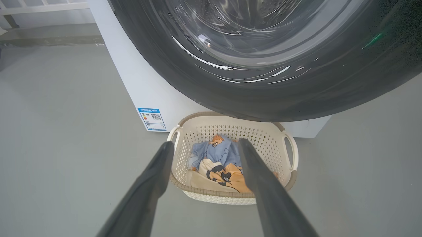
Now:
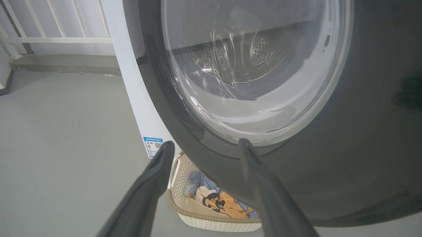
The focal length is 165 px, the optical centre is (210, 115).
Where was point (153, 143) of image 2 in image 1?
[149, 115]
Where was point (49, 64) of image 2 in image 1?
[36, 37]
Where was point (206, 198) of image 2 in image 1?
[210, 172]
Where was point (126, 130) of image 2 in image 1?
[122, 103]
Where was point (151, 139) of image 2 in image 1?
[147, 109]
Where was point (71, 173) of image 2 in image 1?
[68, 150]
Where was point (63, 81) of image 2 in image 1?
[53, 55]
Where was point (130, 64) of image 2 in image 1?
[107, 16]
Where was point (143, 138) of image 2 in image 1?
[138, 109]
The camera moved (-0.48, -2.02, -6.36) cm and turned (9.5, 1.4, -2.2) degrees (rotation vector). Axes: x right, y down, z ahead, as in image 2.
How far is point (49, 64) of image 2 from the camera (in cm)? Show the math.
In image 1: (36, 37)
Lens distortion: too large to triangulate
Depth by eye ≈ 103.8 cm
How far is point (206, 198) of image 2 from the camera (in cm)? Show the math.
In image 1: (210, 172)
Lens distortion: small
With the camera's turn undone = (210, 172) rotated by (-9.5, -1.4, 2.2) degrees = (203, 205)
Disparity in y = 205 − 198 = 7 px, too small to triangulate
Depth by eye ≈ 43.3 cm
